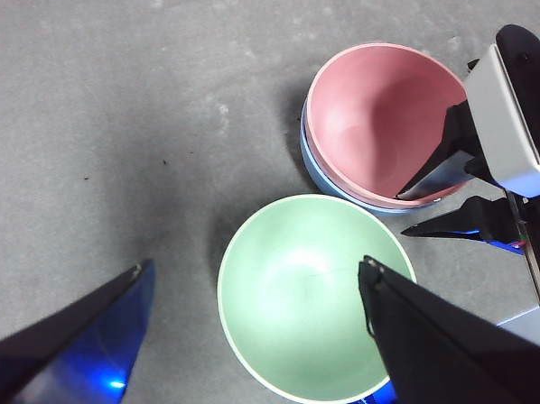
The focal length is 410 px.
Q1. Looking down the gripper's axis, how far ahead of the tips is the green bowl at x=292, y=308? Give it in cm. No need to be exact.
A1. The green bowl at x=292, y=308: 18cm.

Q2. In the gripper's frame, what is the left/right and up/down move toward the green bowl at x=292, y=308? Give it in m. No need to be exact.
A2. Shift 0.03m to the right and 0.15m down.

